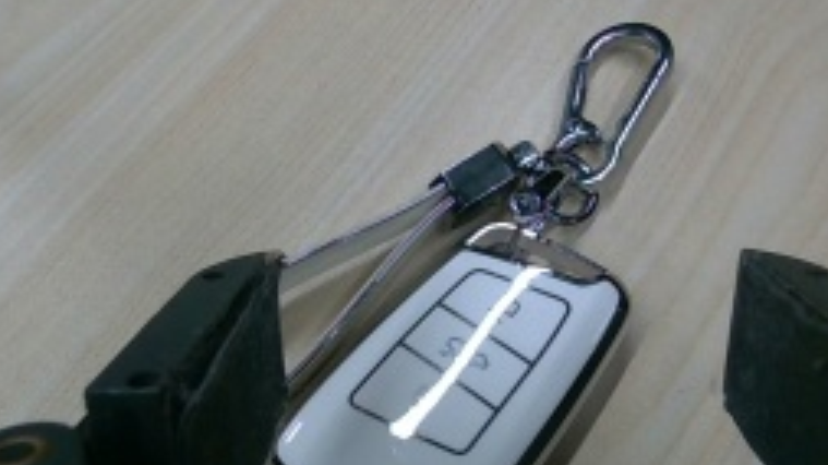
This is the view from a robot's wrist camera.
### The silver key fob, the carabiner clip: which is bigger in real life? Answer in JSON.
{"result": "silver key fob"}

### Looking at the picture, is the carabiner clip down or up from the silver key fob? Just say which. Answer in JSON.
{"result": "up"}

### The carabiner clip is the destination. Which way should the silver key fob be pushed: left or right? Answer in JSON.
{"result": "right"}

